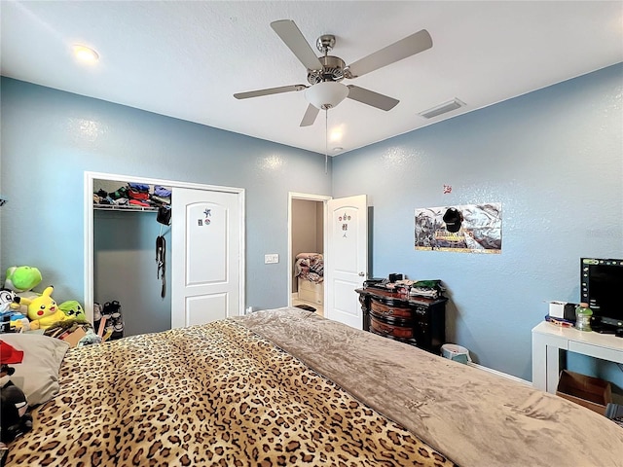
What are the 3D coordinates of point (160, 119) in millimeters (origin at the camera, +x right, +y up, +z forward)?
(-1687, 1274, 2975)

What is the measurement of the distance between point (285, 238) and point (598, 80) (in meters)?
3.51

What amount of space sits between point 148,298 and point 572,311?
4629 millimetres

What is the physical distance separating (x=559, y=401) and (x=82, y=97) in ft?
13.4

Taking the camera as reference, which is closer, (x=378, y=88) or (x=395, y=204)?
(x=378, y=88)

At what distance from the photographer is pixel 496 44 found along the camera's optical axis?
1853mm

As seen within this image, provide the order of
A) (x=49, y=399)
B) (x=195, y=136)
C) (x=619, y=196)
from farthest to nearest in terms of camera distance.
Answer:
1. (x=195, y=136)
2. (x=619, y=196)
3. (x=49, y=399)

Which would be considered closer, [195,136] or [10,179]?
[10,179]

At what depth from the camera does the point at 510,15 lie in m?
1.62

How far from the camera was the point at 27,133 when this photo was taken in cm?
233

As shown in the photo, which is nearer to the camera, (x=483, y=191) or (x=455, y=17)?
(x=455, y=17)

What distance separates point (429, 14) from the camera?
5.32 ft

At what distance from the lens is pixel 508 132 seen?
2627 mm

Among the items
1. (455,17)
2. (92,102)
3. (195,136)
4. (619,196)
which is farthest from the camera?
(195,136)

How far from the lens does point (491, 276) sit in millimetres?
2742

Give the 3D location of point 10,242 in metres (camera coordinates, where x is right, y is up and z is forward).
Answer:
(-2.55, -0.08, 2.26)

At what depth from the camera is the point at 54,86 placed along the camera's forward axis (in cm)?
239

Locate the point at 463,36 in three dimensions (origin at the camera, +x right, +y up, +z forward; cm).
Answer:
(102, 132, 179)

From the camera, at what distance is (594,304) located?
2100 mm

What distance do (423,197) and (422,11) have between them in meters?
2.04

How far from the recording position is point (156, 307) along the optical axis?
3709mm

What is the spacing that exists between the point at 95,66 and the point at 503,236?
389cm

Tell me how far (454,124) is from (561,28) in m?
1.30
